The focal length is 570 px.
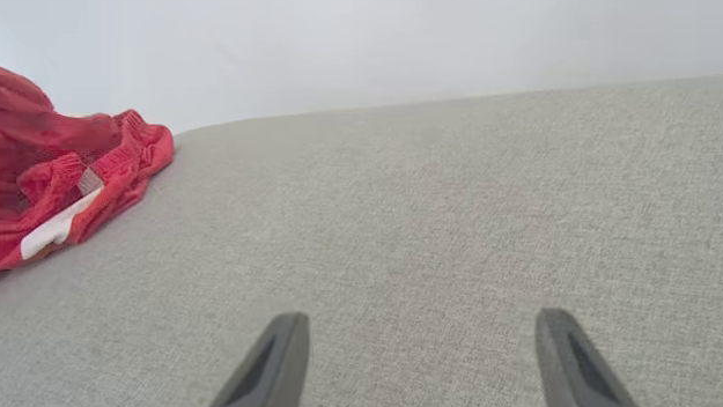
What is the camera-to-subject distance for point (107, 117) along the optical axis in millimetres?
540

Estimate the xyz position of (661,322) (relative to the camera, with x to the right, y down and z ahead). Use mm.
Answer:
(103, 39, 178)

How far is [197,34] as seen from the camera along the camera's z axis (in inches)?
31.61

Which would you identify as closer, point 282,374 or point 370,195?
point 282,374

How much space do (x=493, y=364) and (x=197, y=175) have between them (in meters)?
0.35

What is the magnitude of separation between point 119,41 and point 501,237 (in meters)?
0.79

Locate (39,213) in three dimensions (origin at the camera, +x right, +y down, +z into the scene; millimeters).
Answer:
(-234, 10, 455)

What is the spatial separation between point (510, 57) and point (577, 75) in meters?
0.07

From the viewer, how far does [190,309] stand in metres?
0.30

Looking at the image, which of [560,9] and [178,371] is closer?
[178,371]

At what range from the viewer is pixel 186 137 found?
60.2 centimetres

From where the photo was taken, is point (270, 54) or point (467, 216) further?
point (270, 54)

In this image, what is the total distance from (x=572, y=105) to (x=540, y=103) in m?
0.02

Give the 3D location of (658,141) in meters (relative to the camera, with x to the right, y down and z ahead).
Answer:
(0.148, -0.032, 0.274)

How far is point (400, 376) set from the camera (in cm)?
20.5

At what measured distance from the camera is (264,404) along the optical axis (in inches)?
3.37

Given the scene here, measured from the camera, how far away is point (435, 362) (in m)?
0.20

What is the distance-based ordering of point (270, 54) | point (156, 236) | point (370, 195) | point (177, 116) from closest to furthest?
point (370, 195)
point (156, 236)
point (270, 54)
point (177, 116)

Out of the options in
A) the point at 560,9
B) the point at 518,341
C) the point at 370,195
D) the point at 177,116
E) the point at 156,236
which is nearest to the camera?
the point at 518,341

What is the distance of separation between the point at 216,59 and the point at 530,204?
24.86 inches

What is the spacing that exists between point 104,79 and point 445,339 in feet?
2.95

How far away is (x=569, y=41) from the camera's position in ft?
1.77

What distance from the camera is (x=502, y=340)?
19.9cm
